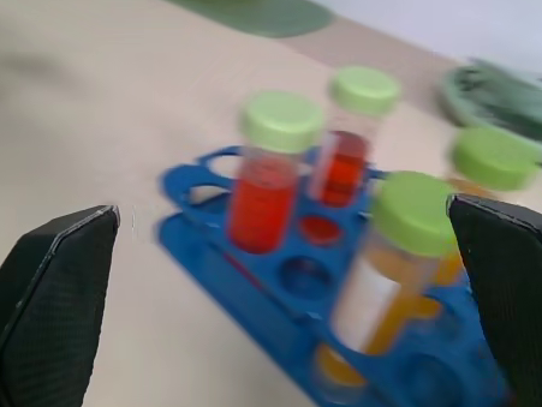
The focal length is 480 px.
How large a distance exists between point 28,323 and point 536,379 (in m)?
0.075

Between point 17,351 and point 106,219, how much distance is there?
0.120ft

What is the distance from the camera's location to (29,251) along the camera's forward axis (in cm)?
7.1

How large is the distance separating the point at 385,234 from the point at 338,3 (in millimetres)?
651

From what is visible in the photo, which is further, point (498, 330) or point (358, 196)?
point (358, 196)

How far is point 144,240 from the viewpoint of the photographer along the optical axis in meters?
0.288

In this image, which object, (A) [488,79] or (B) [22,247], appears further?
(A) [488,79]

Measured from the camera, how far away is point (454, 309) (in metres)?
0.231

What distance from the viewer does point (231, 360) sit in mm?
238

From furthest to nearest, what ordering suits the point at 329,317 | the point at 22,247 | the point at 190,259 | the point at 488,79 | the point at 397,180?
1. the point at 488,79
2. the point at 190,259
3. the point at 329,317
4. the point at 397,180
5. the point at 22,247

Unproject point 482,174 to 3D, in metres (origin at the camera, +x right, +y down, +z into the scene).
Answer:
(0.087, -0.012, 0.200)

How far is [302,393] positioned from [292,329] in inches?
1.29

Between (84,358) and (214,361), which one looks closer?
(84,358)

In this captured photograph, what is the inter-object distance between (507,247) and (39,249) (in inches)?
3.02

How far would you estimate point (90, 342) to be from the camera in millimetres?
81

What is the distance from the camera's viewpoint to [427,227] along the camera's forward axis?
0.157 metres

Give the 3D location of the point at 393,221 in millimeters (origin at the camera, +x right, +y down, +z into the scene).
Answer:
(41, 6, 164)

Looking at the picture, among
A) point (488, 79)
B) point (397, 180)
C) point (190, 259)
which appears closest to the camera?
point (397, 180)

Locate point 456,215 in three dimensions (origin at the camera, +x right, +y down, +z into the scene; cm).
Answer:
(3.9, 0.2, 10.2)

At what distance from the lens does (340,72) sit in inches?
9.51

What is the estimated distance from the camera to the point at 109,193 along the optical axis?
0.313m

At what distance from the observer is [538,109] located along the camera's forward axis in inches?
18.03

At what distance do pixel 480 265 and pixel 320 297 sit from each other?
145mm
